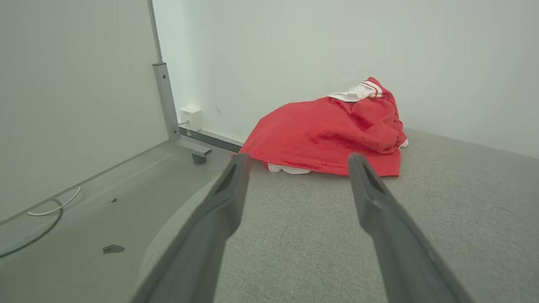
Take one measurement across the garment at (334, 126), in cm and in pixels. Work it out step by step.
True span ≈ 25.4 cm
Edge pixels: (256, 125), (402, 127)
Apparent span = √((402 − 256)² + (127 − 125)²) = 146 px
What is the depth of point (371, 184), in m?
0.089
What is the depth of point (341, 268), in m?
0.241
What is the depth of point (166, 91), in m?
0.905
